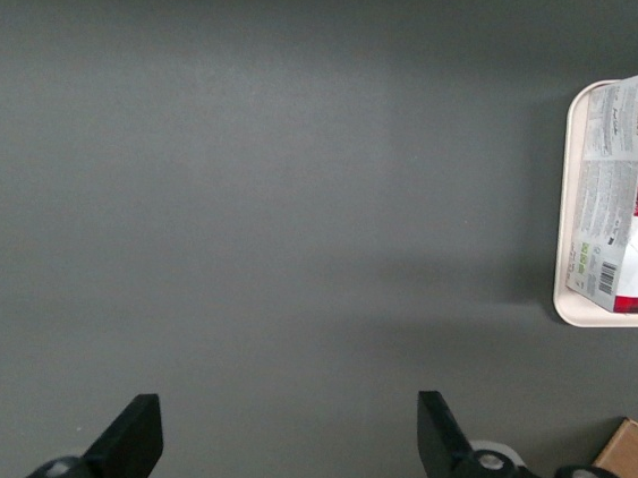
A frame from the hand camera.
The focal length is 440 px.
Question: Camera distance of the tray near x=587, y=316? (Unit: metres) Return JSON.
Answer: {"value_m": 0.495}

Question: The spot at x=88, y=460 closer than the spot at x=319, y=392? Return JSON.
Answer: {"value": true}

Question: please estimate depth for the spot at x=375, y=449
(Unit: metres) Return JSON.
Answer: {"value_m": 0.547}

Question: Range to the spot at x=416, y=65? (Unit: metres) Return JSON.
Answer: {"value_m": 0.467}

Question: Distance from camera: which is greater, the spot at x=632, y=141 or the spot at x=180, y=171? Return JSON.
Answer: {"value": "spot at x=180, y=171"}

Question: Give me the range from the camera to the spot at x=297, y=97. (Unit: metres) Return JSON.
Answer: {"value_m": 0.482}

